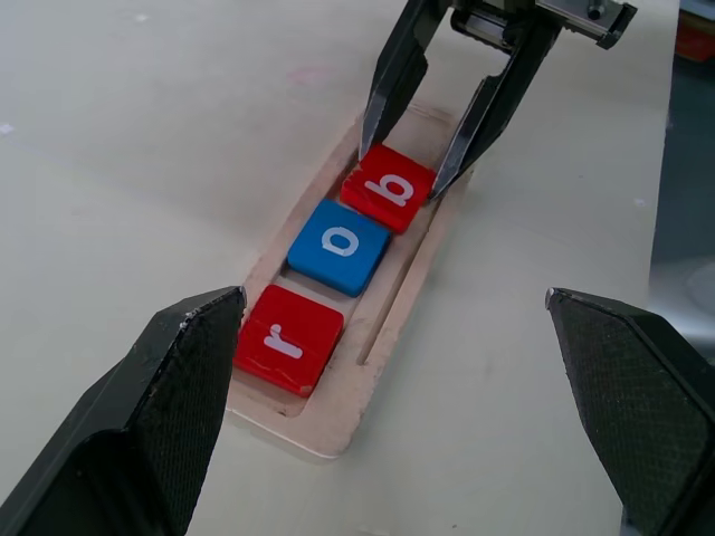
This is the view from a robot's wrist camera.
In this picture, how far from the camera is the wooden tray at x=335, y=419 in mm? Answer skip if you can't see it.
141 millimetres

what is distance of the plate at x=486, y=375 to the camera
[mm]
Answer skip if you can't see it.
skip

